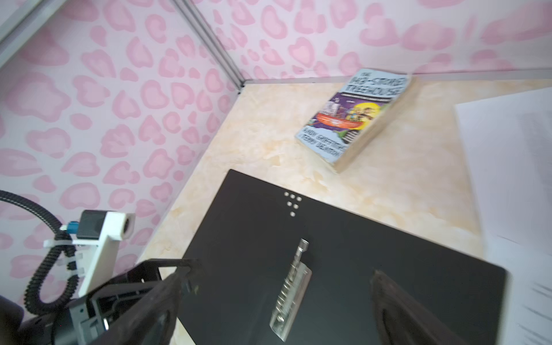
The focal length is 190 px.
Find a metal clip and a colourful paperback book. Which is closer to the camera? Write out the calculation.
Metal clip: pixel (290, 297), depth ~ 30.0 cm
Colourful paperback book: pixel (343, 126), depth ~ 36.2 cm
Depths: 30.0 < 36.2
Closer: metal clip
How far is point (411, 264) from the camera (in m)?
0.252
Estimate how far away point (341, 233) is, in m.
0.309
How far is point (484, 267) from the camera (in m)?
0.221
